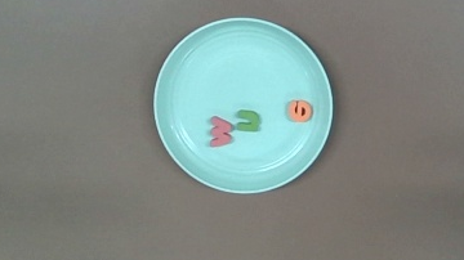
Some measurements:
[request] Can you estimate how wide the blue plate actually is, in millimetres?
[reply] 199 millimeters
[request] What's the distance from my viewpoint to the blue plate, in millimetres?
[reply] 566 millimeters
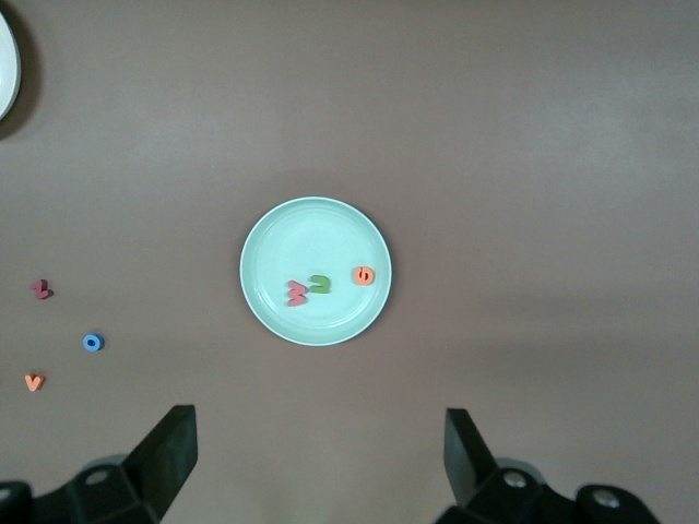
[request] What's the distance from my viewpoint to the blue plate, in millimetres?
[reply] 565 millimeters
